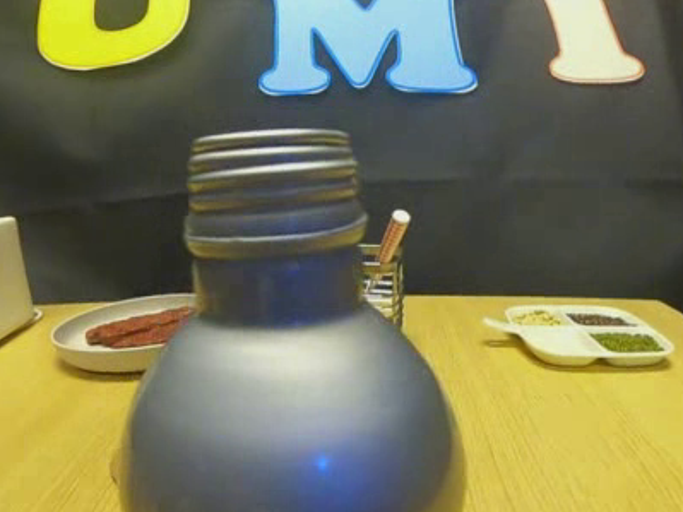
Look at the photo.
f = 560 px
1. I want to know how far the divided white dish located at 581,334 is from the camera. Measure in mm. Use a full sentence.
Looking through the camera, the divided white dish located at 581,334 is about 502 mm away.
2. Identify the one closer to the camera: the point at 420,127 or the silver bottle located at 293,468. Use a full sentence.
Comparing how far the point at 420,127 and the silver bottle located at 293,468 are from the camera, the nearer is the silver bottle located at 293,468.
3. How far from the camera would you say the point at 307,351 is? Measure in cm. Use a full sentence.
Seen from the camera, the point at 307,351 lies at a depth of 8.6 cm.
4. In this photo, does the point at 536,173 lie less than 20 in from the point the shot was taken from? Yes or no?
no
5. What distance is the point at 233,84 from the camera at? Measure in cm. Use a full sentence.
The point at 233,84 has a depth from the camera of 82.6 cm.
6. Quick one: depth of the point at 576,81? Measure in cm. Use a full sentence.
Seen from the camera, the point at 576,81 lies at a depth of 78.3 cm.
